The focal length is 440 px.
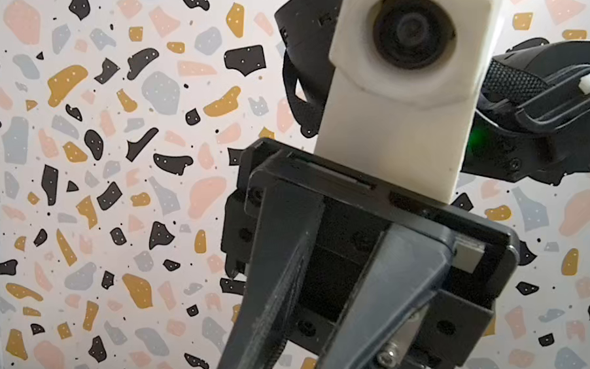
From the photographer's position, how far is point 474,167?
243 millimetres

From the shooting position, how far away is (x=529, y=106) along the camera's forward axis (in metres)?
0.23

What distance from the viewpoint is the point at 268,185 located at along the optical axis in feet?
0.49

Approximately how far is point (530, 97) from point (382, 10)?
0.15m

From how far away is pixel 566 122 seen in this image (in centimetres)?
22.9

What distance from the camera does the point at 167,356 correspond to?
0.67 metres

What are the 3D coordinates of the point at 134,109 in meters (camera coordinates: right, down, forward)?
(-0.237, -0.100, 0.627)

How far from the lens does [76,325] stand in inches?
26.19

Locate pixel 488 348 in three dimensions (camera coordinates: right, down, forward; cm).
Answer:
(26.5, 21.7, 63.7)

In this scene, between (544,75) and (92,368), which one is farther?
(92,368)

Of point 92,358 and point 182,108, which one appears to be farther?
point 92,358

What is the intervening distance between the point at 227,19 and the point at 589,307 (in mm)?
599

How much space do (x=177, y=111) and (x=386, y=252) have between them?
541 mm

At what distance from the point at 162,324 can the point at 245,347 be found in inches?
23.89

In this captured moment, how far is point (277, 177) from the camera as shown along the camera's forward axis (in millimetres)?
156

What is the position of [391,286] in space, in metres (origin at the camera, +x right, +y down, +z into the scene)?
(0.027, 0.028, 0.129)

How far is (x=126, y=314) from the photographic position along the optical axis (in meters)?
0.66

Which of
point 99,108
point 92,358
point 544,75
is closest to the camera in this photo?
point 544,75

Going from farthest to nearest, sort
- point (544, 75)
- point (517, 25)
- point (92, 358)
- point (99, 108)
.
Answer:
point (92, 358) → point (99, 108) → point (517, 25) → point (544, 75)

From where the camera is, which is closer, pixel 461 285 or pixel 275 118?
pixel 461 285

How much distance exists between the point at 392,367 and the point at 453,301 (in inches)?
1.21

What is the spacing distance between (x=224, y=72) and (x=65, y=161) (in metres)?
0.28

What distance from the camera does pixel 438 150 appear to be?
0.15 metres
